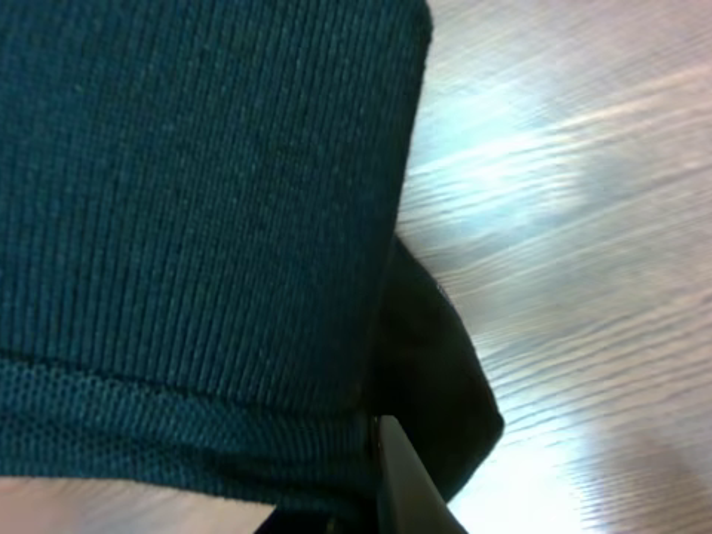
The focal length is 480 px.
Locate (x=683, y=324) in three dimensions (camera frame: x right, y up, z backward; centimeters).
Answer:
(24.7, -4.3, -35.7)

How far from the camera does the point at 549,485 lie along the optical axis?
0.385 metres

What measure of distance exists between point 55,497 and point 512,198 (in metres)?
0.549

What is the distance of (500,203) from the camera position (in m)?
0.388

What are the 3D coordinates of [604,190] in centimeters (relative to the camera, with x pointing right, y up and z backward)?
(19.3, 5.9, -36.8)

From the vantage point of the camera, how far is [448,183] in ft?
1.303

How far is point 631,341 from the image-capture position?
14.43 inches

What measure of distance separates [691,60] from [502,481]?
0.358 meters

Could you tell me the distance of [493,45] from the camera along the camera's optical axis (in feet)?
1.264

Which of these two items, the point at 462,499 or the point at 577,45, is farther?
the point at 462,499

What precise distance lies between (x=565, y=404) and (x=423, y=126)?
9.96 inches

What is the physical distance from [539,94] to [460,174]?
0.087m

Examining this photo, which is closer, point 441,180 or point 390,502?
point 390,502

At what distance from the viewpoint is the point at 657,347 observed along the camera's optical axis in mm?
362

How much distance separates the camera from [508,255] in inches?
15.26

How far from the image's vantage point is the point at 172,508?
1.552 feet
